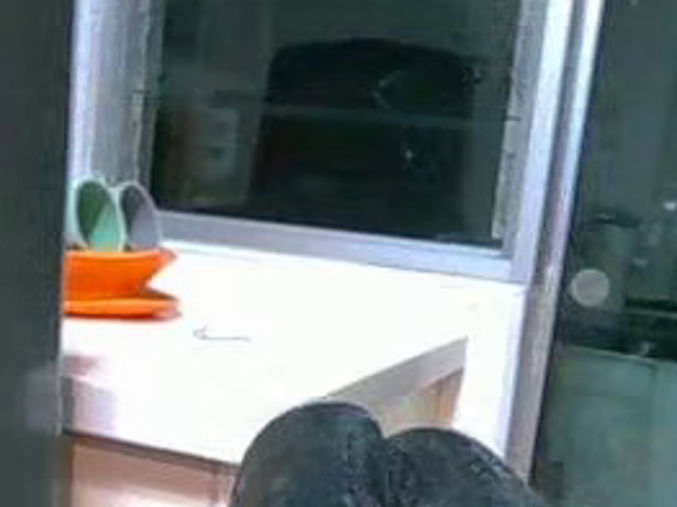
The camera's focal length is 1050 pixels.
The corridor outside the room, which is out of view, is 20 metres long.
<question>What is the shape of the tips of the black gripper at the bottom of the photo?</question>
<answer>The tips of the gripper are rounded.</answer>
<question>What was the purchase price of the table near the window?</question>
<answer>The photo does not show what the table cost, so its price cannot be determined.</answer>
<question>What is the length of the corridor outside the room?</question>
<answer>20 metres</answer>
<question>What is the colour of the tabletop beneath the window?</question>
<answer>White</answer>
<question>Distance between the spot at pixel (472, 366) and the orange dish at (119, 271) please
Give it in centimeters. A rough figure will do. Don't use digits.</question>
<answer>Thirty-nine centimetres.</answer>
